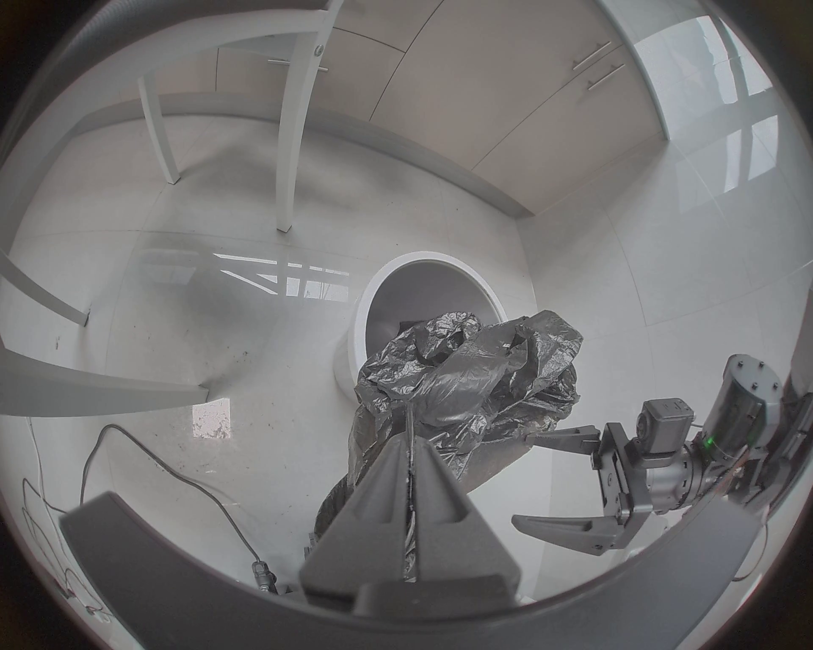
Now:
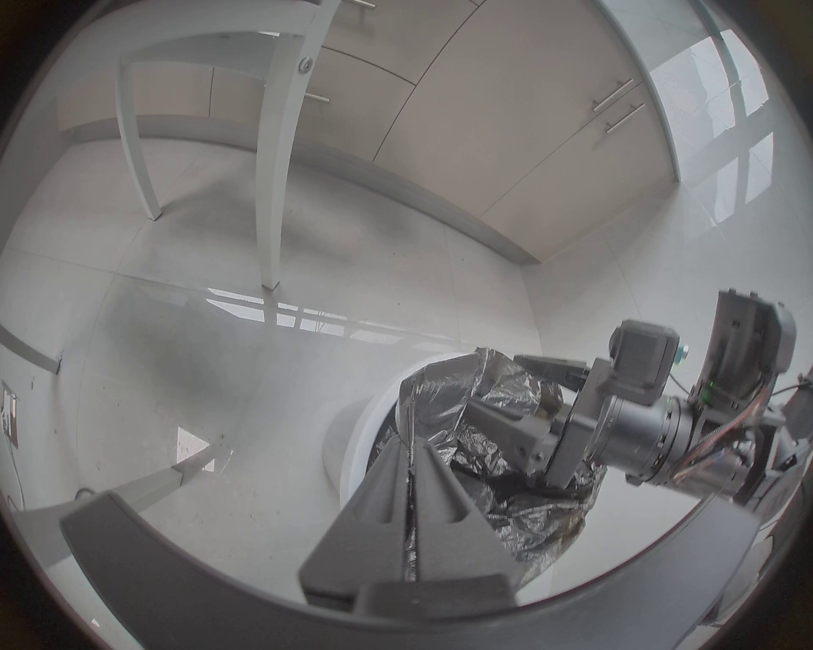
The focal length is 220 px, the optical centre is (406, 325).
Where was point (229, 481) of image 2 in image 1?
[251, 393]
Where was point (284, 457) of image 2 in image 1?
[300, 369]
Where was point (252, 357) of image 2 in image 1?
[271, 287]
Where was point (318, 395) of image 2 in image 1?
[328, 317]
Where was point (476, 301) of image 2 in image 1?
[470, 247]
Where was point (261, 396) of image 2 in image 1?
[280, 318]
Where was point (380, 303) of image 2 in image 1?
[380, 243]
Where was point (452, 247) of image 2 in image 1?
[447, 198]
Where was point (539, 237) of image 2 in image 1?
[531, 189]
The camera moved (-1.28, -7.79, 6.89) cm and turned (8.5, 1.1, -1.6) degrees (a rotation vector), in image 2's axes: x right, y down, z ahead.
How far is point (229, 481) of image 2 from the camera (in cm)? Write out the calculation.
In image 1: (251, 393)
Lens distortion: too large to triangulate
Depth by eye ≈ 22.7 cm
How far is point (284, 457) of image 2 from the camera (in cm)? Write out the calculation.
In image 1: (300, 369)
Lens distortion: too large to triangulate
Depth by eye ≈ 28.6 cm
